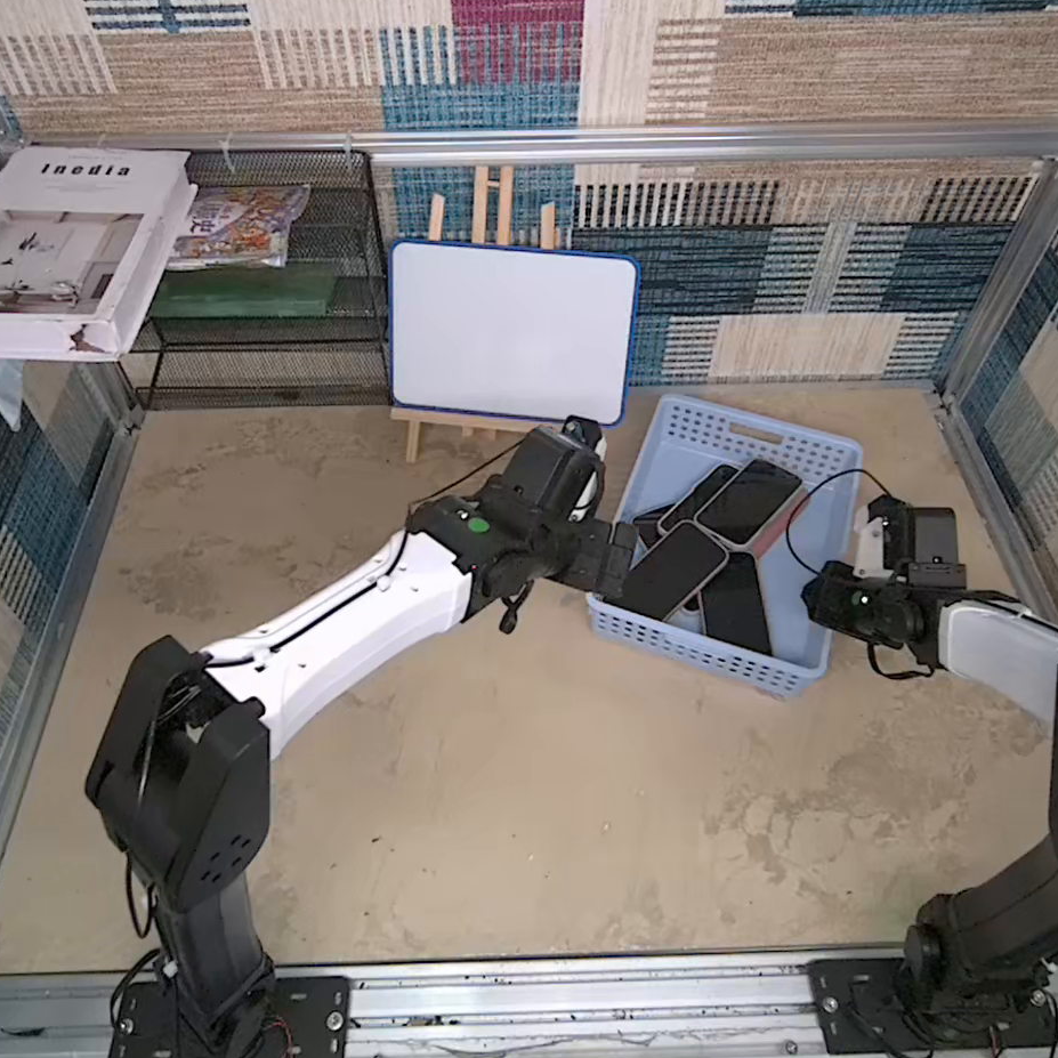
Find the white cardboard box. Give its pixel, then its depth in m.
(64, 251), 0.766 m
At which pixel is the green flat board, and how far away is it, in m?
(308, 290), 1.029 m
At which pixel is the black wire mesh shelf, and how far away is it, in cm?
(309, 332), 117.0 cm
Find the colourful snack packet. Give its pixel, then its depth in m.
(248, 227), 0.858 m
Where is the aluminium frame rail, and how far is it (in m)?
(684, 1049), 0.738 m
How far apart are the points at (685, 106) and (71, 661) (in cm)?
92.0
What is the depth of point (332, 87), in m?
0.917
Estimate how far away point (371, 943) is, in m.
0.794
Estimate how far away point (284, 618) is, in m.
0.524
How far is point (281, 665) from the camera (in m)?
0.491
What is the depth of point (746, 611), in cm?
98.9
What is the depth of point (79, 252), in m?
0.764
